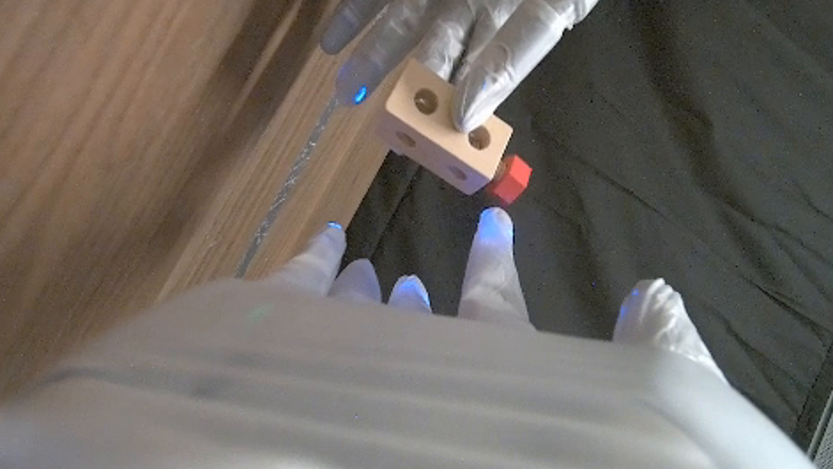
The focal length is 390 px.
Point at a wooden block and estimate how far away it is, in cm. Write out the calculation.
Pixel: (448, 124)
Edge pixels: (387, 94), (498, 170)
Size in pixels = √((498 - 387)² + (170 - 94)²) = 135 px
Physical size ≈ 5.9 cm
Distance = focal length × physical size / size in pixels = 390 × 5.9 / 135 = 17.0 cm
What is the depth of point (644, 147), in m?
0.66
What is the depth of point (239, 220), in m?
0.29
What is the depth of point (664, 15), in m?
0.68
